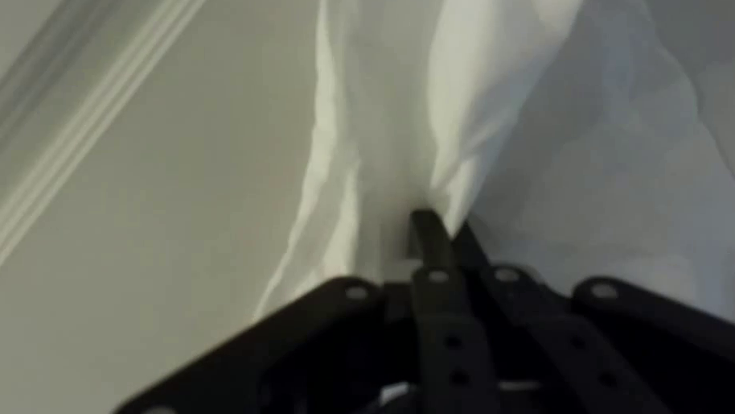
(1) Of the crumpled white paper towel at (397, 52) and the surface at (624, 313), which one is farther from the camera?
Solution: the crumpled white paper towel at (397, 52)
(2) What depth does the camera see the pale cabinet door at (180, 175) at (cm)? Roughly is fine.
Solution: 17 centimeters
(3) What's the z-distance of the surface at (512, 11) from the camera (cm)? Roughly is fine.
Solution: 15 centimeters
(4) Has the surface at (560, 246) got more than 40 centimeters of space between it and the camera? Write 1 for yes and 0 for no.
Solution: 0
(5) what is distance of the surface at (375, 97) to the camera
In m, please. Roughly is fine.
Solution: 0.17 meters
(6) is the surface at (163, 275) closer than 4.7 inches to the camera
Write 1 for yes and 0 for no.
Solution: 0
